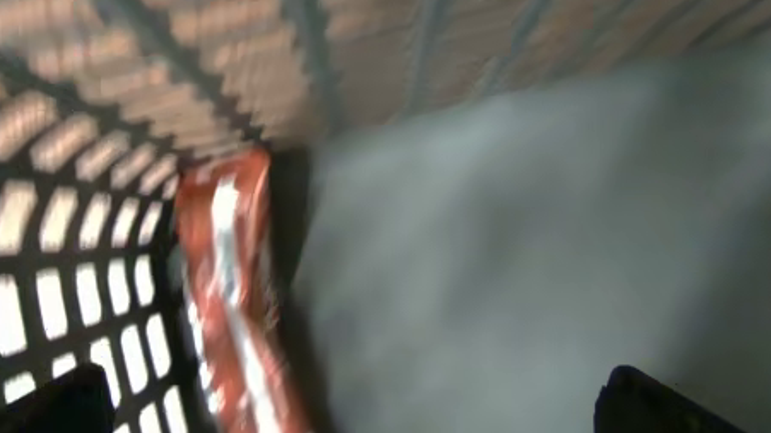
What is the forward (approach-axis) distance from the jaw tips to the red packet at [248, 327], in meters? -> 0.131 m.
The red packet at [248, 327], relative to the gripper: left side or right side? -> For the red packet at [248, 327], it's left.
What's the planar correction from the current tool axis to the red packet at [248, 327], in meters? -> Go 0.046 m left and 0.091 m down.
